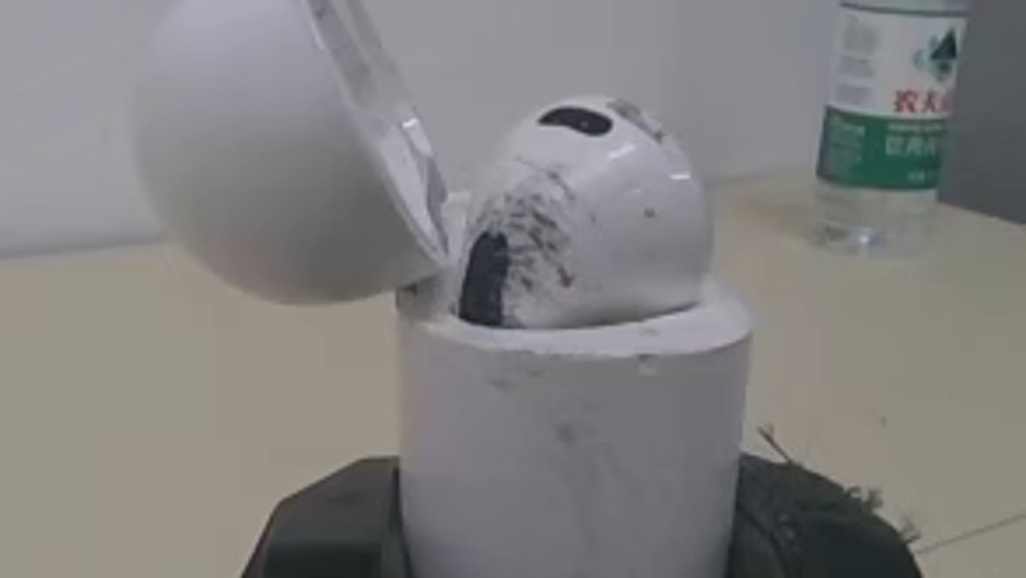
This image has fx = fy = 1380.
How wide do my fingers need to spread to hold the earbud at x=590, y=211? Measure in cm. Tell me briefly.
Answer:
1.4 centimetres wide.
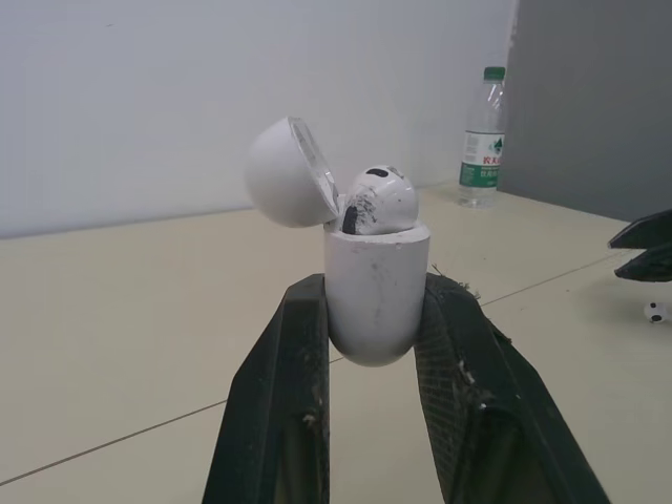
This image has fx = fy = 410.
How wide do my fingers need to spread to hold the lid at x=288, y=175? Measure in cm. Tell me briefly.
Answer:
1.5 centimetres wide.
